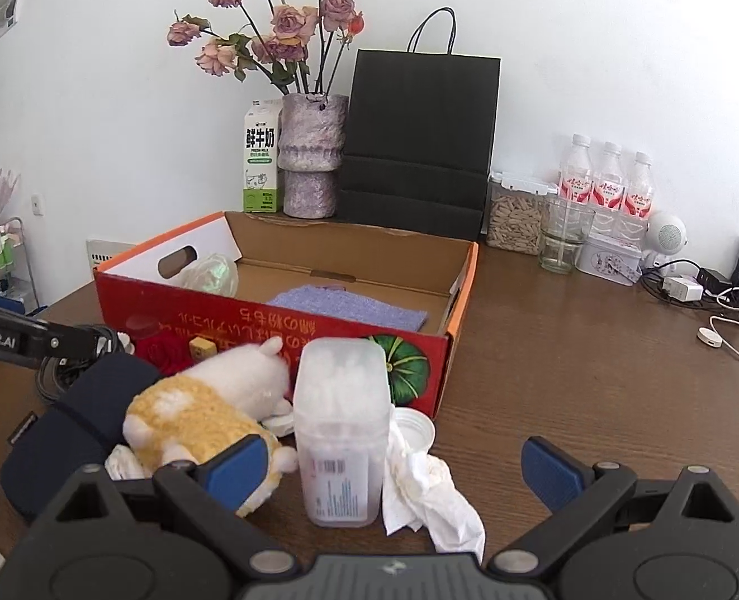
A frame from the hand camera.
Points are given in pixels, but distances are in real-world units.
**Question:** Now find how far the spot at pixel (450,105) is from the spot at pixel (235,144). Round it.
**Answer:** 52 centimeters

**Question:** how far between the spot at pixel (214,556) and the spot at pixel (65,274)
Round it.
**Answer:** 172 centimeters

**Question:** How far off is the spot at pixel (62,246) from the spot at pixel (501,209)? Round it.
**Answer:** 151 centimeters

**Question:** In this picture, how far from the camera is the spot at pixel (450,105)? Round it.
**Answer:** 62 centimeters

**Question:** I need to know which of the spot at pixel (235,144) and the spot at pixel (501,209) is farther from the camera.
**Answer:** the spot at pixel (235,144)

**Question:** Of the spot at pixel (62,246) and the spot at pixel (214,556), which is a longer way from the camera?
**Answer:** the spot at pixel (62,246)

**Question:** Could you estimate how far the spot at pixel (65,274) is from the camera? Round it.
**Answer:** 131 centimeters

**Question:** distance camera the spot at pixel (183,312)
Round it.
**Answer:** 31 centimeters

